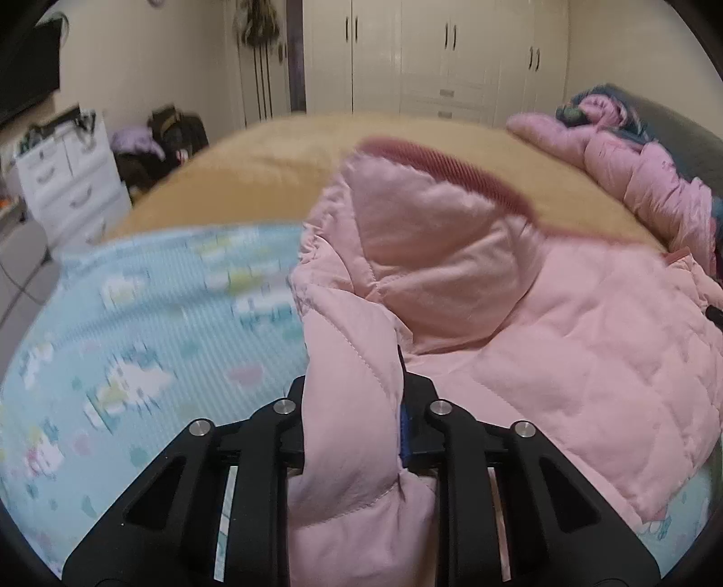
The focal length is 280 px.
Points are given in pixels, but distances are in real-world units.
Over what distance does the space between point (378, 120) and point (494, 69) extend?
157.6 centimetres

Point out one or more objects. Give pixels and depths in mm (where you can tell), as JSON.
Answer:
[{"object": "light blue cartoon-print mat", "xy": [136, 343], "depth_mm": 230}, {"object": "pink quilted jacket", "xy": [542, 325]}]

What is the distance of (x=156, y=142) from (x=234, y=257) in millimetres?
1499

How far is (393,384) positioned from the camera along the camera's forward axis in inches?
3.46

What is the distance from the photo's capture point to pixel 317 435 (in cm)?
6.7

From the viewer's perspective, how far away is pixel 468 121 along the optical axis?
1981mm

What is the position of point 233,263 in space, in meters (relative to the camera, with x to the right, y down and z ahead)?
(-0.156, -0.030, 0.314)

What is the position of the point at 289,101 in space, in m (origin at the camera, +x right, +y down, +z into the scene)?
(-0.663, -1.723, 2.085)

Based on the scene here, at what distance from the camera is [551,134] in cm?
92.1

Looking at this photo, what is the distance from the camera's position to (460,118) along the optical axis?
6.493 ft

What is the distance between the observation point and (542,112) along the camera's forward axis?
1.776 metres

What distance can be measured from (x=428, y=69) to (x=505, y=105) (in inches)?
29.59

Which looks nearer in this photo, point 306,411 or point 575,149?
point 306,411

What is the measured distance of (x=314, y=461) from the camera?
0.062 m

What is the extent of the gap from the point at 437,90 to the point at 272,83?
1534 millimetres

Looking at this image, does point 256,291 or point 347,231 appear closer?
point 347,231

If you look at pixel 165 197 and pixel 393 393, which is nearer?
pixel 393 393

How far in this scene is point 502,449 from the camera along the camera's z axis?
0.062 m
